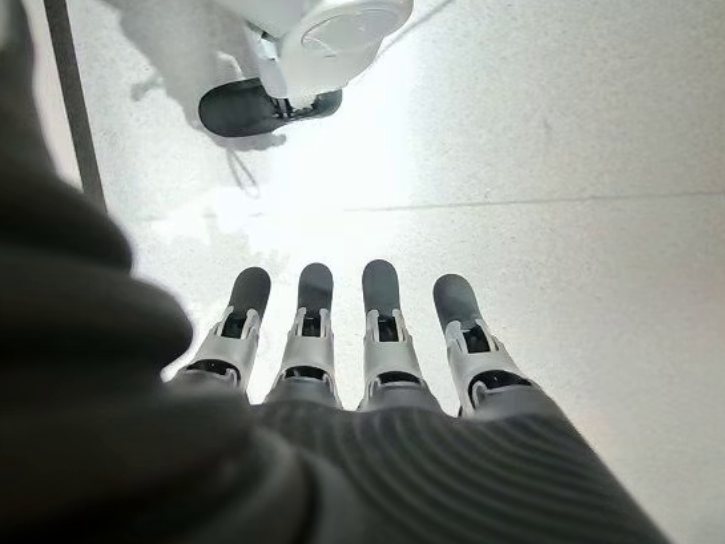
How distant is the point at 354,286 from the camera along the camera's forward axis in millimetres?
604

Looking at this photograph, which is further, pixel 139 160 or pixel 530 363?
pixel 530 363

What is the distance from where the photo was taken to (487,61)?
56.5 centimetres

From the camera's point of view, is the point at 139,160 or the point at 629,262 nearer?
the point at 139,160

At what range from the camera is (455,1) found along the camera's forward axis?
1.749ft

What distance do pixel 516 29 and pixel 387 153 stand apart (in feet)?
0.752

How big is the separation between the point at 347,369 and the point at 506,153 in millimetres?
399

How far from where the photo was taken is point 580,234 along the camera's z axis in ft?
2.149

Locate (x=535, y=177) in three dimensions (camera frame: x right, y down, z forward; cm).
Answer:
(24.8, -13.7, 62.0)

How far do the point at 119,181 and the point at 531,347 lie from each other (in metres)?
0.675

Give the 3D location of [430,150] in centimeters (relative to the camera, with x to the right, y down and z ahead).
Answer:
(9.3, -17.0, 57.8)

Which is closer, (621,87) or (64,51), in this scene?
(64,51)

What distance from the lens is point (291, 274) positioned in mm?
577

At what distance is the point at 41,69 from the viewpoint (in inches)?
13.78

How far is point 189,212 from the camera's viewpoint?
51.7 cm

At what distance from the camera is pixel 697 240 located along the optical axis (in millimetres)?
673

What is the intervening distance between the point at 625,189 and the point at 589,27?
0.233m

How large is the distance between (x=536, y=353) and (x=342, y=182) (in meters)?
0.430

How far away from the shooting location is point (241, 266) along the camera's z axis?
554 millimetres

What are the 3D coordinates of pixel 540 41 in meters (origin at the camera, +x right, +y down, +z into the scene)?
(0.235, -0.308, 0.572)

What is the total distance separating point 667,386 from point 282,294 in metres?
0.677
